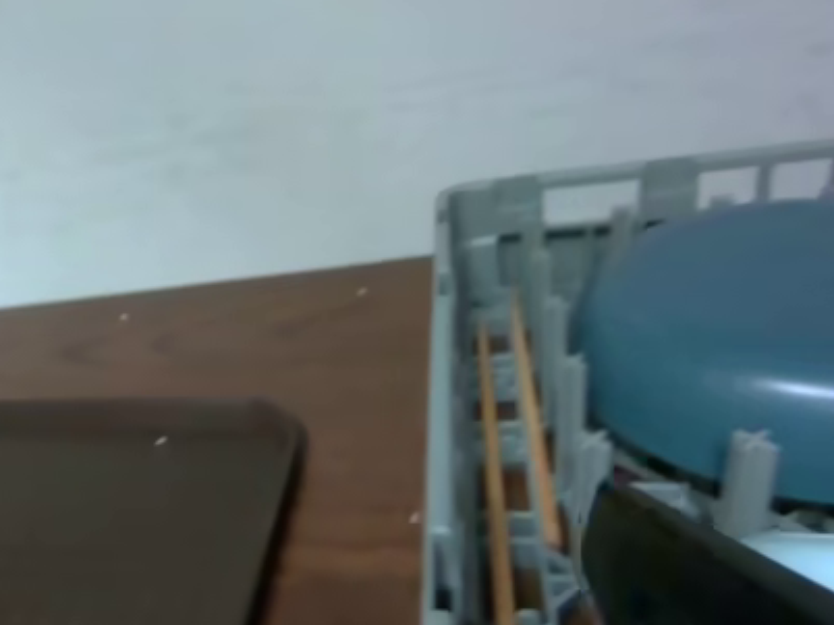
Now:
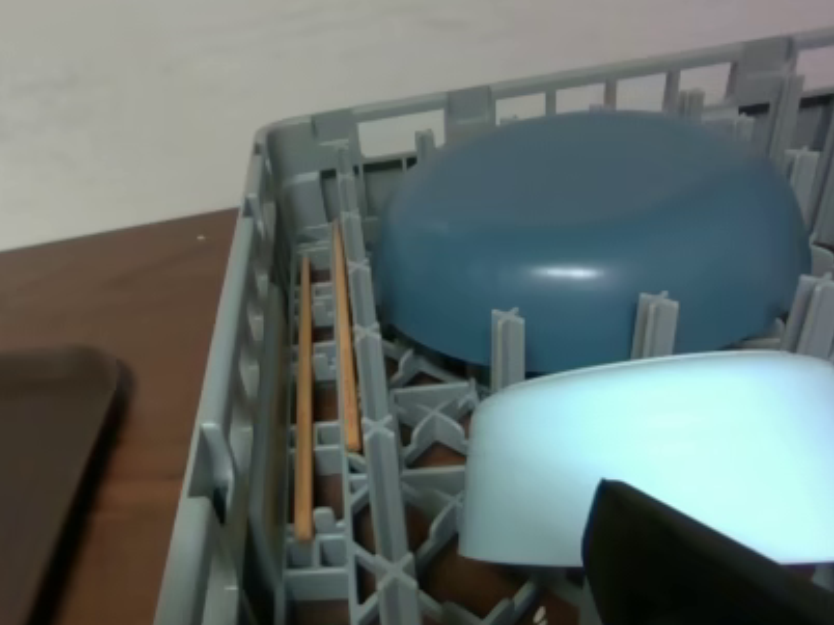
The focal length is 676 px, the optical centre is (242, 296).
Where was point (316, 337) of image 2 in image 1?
[500, 414]
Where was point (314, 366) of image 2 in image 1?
[502, 447]
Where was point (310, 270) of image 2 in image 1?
[488, 340]
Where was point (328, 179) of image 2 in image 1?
[507, 244]
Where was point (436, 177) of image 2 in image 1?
[646, 264]
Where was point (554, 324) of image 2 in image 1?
[807, 449]
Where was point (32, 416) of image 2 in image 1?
[208, 465]
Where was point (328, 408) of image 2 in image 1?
[517, 493]
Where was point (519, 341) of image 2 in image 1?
[769, 467]
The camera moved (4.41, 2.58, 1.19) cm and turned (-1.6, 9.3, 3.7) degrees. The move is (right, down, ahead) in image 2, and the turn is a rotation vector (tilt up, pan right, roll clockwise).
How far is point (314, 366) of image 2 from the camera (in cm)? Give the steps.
Same point in image 1: (502, 447)
Lens distortion: small
Corrected for the turn = (502, 447) rotated by (1.6, -9.3, -3.7) degrees = (389, 408)
Disparity in x = 389 − 314 = 75 px
Pixels from centre = 389 − 242 = 147 px
Depth = (focal length × move right − pixels from centre × move ahead) ÷ disparity = (676 × 4.41 − 147 × 1.19) ÷ 75 = (2981.16 − 174.93) ÷ 75 = 2806.23 ÷ 75 = 37.4 cm
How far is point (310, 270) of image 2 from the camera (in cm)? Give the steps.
Same point in image 1: (488, 340)
Lens distortion: small
Corrected for the turn = (488, 340) rotated by (1.6, -9.3, -3.7) degrees = (371, 308)
Disparity in x = 371 − 310 = 61 px
Pixels from centre = 371 − 242 = 129 px
Depth = (focal length × move right − pixels from centre × move ahead) ÷ disparity = (676 × 4.41 − 129 × 1.19) ÷ 61 = (2981.16 − 153.51) ÷ 61 = 2827.65 ÷ 61 = 46.4 cm
